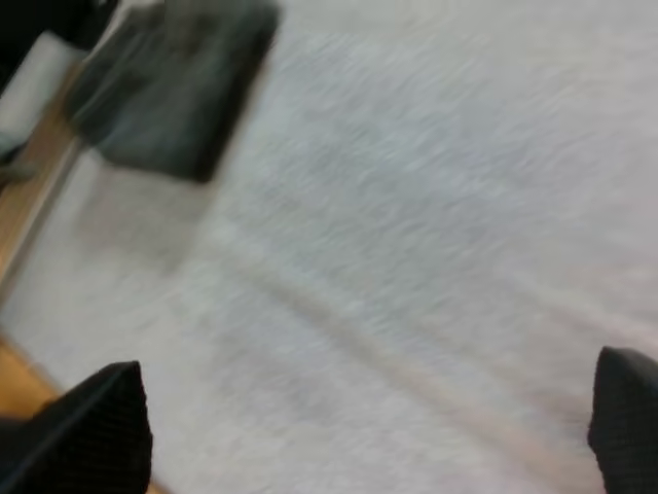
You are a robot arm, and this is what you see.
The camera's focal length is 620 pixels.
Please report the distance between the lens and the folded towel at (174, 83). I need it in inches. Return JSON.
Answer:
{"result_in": 20.1}
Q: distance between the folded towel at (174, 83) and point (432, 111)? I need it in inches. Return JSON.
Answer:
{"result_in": 8.7}
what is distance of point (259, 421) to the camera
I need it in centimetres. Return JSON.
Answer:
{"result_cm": 41.5}
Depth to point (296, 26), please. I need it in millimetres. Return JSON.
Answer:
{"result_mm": 512}
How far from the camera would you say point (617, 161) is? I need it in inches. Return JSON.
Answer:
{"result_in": 13.4}
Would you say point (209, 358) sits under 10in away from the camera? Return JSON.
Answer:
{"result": false}
